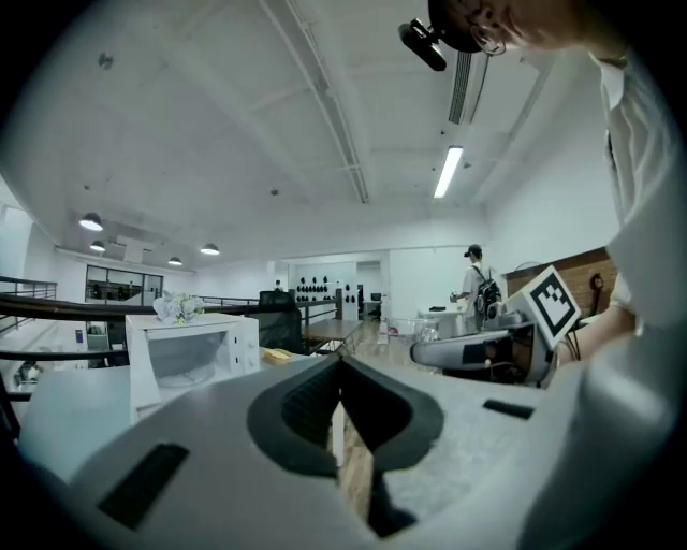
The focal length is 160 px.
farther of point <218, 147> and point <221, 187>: point <221, 187>
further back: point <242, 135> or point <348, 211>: point <348, 211>
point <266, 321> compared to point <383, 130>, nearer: point <266, 321>
